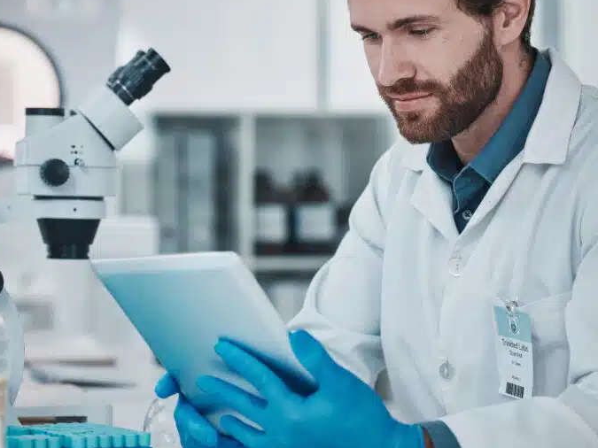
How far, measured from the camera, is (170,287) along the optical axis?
1.09 m

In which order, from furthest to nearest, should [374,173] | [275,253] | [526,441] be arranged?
[275,253] → [374,173] → [526,441]

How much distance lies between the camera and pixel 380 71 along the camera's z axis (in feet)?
4.92

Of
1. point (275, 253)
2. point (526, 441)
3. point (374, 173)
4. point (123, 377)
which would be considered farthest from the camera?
point (275, 253)

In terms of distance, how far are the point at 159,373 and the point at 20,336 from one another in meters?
1.31

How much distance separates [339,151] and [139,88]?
4.31 meters

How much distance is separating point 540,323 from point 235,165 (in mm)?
4136

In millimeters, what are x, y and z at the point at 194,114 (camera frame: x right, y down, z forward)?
(-514, -538, 5426)

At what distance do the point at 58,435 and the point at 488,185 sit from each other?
73 cm

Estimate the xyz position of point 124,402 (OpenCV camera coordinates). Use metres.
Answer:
(-0.31, 0.32, 1.99)

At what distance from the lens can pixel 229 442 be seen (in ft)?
4.01

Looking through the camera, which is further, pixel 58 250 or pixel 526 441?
pixel 58 250

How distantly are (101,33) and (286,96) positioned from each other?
108 centimetres

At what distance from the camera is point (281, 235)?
17.7ft

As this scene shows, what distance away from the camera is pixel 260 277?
5518mm

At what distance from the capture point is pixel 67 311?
352cm

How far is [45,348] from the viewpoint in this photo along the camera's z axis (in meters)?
2.81

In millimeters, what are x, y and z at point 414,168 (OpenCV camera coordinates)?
(172, -83, 1659)

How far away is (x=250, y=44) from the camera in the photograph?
20.1 feet

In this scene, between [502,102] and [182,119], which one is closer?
[502,102]

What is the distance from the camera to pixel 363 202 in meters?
1.76

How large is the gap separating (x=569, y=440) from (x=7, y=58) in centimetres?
173

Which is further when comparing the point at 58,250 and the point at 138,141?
the point at 138,141
